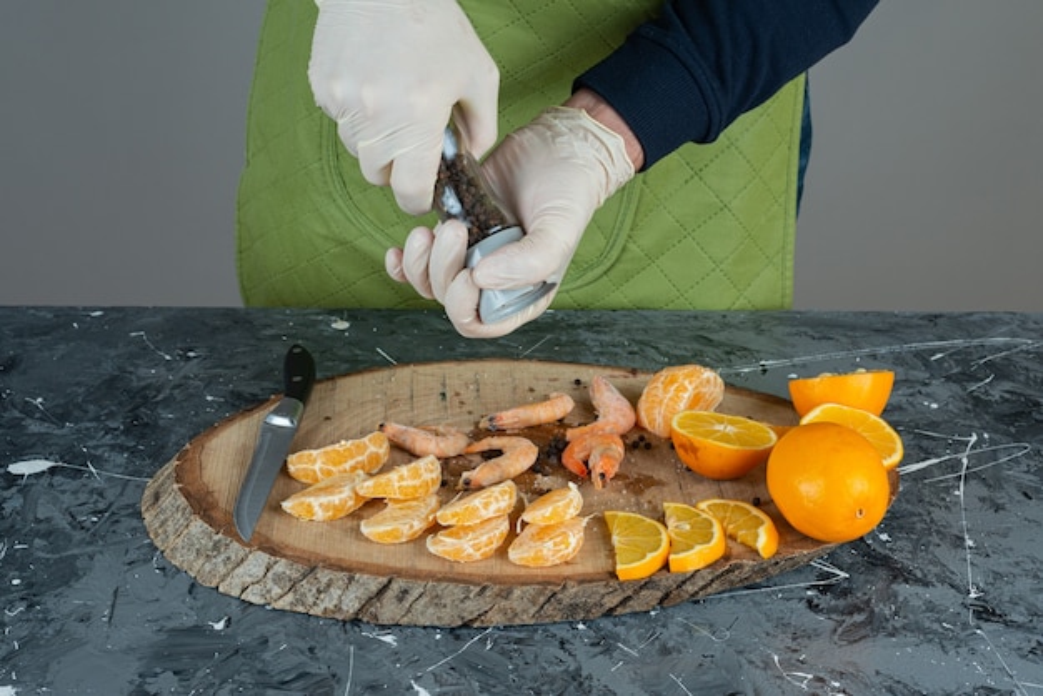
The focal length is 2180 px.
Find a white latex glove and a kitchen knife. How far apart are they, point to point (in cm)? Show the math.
White latex glove: pixel (542, 207), depth ≈ 151.7 cm
Kitchen knife: pixel (274, 440), depth ≈ 142.9 cm
Offset across the image ≈ 23.8 cm
Depth offset = 151.7 − 142.9 = 8.8 cm
Distance = √(offset across the image² + depth offset²) = √(23.8² + 8.8²) = 25.4 cm
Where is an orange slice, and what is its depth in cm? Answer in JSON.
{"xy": [720, 443], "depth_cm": 141.8}
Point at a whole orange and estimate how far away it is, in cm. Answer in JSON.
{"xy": [828, 482], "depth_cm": 134.1}
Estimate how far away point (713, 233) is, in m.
1.757
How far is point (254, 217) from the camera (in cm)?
179.1
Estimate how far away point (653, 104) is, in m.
1.579
